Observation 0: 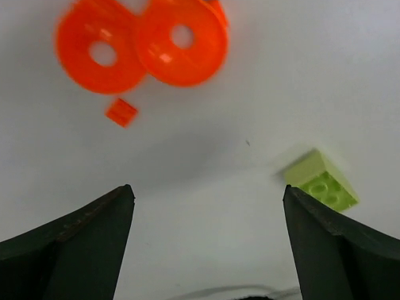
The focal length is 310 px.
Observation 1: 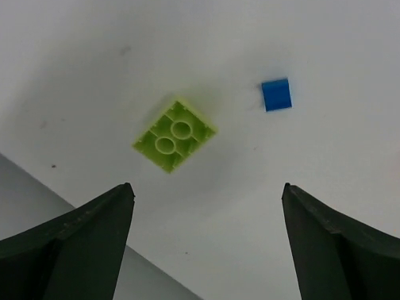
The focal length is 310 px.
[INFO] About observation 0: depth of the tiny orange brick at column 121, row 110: 20.0 centimeters
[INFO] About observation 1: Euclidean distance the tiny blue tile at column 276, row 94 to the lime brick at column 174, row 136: 6.6 centimeters
